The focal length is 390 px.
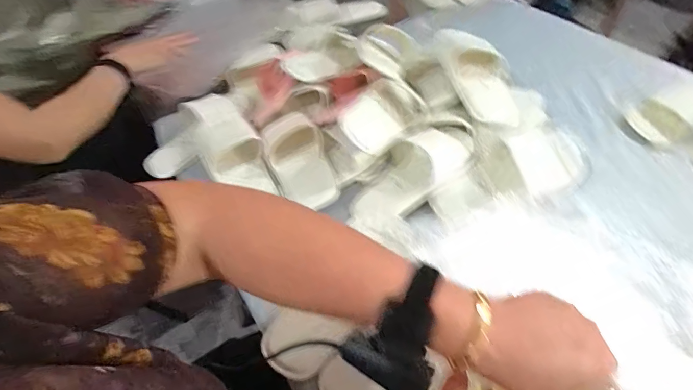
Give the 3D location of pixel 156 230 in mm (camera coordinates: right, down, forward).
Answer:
(-125, 23, 258)

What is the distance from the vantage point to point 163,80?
84.1 cm

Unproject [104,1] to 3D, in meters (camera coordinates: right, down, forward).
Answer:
(-0.703, -0.562, 1.137)

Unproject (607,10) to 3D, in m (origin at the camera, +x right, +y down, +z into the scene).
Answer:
(0.844, -0.597, 1.266)

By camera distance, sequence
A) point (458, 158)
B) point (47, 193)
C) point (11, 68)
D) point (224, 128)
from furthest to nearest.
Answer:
point (11, 68) > point (224, 128) > point (458, 158) > point (47, 193)

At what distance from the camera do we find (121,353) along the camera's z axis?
298 mm

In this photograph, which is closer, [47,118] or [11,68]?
[47,118]

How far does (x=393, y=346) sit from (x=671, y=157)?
667 millimetres

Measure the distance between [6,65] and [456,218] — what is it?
3.762 feet

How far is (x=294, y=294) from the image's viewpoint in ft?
0.960

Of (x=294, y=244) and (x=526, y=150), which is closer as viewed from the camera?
(x=294, y=244)

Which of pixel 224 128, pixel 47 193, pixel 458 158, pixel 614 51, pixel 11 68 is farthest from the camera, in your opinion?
pixel 11 68

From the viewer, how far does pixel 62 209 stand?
0.239 meters

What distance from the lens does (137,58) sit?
836mm

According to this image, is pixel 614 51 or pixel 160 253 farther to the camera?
pixel 614 51

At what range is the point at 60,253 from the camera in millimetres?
226

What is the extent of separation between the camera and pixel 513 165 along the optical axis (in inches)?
23.60

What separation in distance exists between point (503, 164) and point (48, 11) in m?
1.298

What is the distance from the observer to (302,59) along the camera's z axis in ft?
2.582

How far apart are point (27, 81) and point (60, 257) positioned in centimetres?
109.0

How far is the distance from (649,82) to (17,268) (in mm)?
1010

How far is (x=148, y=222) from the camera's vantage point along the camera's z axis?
0.256m

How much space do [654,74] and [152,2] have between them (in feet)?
4.009
